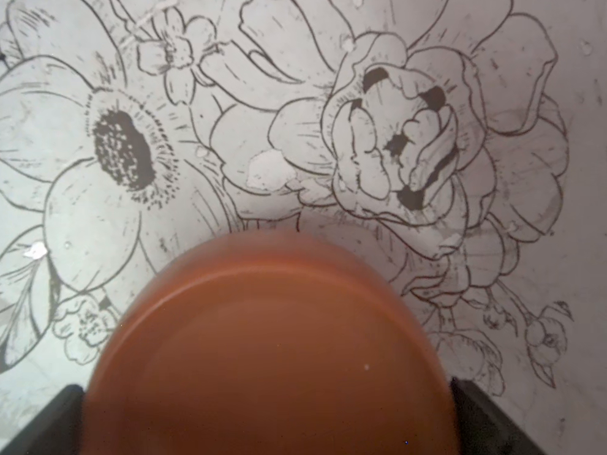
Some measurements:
What distance is the spot at pixel <443, 156> from the camera at? In m, please.
Answer:
0.128 m.
What distance is the spot at pixel <68, 345> from the camera at? In m, please.
Answer:
0.121 m.
What distance is the spot at pixel <233, 386> from the camera at? In m, please.
Answer:
0.086 m.
What distance is the spot at pixel <390, 194> from the camera at? In m, please.
Answer:
0.127 m.
What distance is the spot at pixel <353, 117> from the camera at? In m, please.
Answer:
0.122 m.
